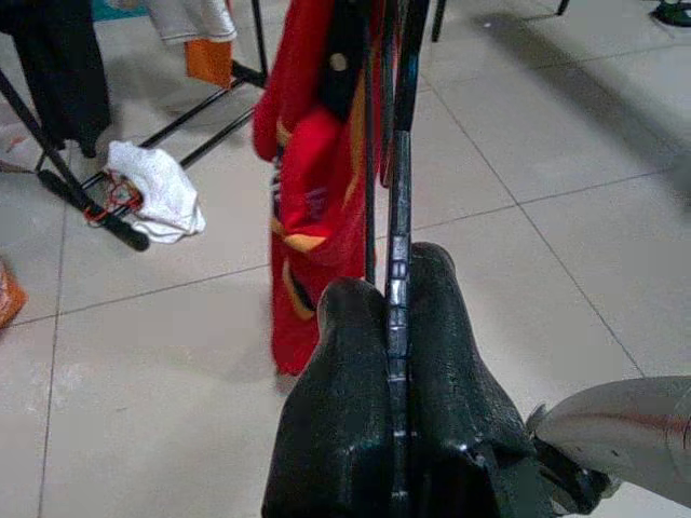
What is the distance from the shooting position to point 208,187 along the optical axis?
1127mm

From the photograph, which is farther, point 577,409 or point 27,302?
point 27,302

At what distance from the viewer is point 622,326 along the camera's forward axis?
3.078 feet

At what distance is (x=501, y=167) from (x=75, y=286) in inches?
42.57

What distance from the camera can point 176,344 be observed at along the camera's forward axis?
0.895m

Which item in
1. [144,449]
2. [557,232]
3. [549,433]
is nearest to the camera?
[549,433]

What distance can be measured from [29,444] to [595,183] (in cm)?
138.6

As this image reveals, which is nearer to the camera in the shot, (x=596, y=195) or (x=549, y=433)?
(x=549, y=433)

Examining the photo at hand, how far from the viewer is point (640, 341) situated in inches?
36.20

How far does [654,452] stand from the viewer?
0.324 m

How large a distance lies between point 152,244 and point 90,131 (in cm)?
27.4

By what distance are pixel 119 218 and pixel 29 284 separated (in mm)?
227

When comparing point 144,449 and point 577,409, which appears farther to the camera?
point 144,449

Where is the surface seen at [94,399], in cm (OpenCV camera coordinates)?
(-48.3, 26.8, 83.1)

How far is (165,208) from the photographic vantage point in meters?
1.033

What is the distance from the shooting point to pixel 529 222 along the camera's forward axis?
1.094 m

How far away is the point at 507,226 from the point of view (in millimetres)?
1089

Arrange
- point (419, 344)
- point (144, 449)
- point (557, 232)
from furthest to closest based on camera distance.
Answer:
point (557, 232)
point (144, 449)
point (419, 344)

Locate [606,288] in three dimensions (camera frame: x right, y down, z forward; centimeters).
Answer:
(57.6, 6.9, 99.0)

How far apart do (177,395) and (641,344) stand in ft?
3.092

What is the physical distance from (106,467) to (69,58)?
0.764 meters

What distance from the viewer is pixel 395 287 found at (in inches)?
3.09

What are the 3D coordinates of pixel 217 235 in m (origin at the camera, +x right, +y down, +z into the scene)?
(-0.313, -0.052, 1.044)
